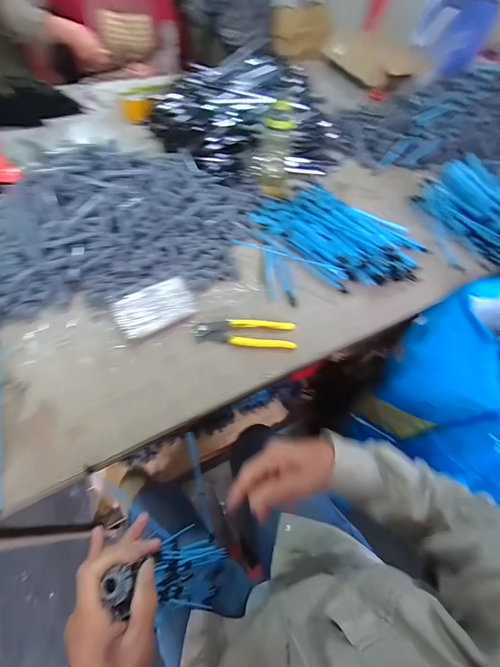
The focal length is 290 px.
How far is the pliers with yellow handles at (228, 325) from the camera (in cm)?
49.0
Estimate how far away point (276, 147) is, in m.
0.648
